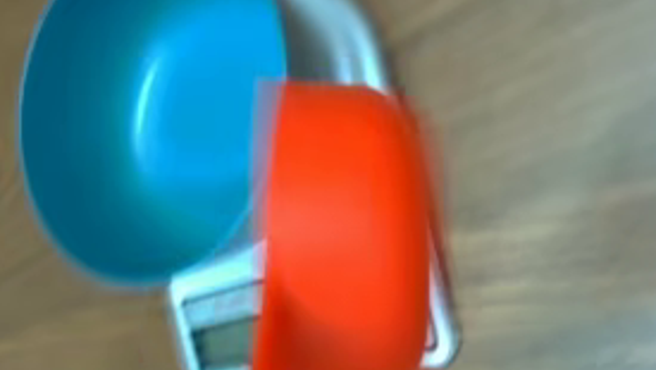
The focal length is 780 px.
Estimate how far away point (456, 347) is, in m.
0.36
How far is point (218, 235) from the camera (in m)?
0.39
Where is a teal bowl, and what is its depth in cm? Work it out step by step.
Position in the image: (156, 51)
Edge pixels: (27, 66), (253, 126)
Size in pixels = √((253 - 27)² + (126 - 66)²) = 234 px
Real size ≈ 11.9 cm
Distance = focal length · real size / size in pixels = 780 · 11.9 / 234 = 39.7 cm
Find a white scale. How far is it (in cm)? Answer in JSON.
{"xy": [330, 37], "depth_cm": 36.9}
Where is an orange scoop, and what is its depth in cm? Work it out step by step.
Position in the image: (347, 213)
Edge pixels: (266, 273), (428, 286)
Size in pixels = √((428 - 266)² + (286 - 273)²) = 163 px
Real size ≈ 2.3 cm
Distance = focal length · real size / size in pixels = 780 · 2.3 / 163 = 11.0 cm
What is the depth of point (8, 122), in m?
0.57
